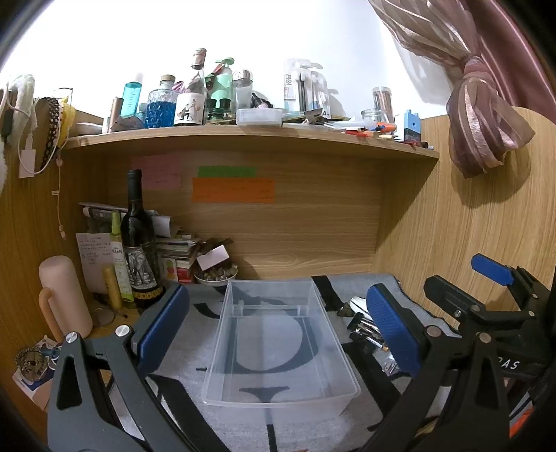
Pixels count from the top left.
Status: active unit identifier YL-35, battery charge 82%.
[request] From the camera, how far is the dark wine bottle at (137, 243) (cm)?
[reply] Approximately 32.2 centimetres.
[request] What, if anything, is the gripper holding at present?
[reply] The gripper does not appear to be holding anything.
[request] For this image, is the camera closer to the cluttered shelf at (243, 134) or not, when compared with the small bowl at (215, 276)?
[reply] Yes.
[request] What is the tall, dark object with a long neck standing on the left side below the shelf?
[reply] It is a dark bottle that resembles a wine bottle.
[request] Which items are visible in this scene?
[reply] The scene includes a wooden shelf, several bottles, a translucent plastic bin, stacked papers or books, a pinkish pitcher-like container, hanging fabric, and a black gripper with blue pads.
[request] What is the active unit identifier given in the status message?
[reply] YL-35
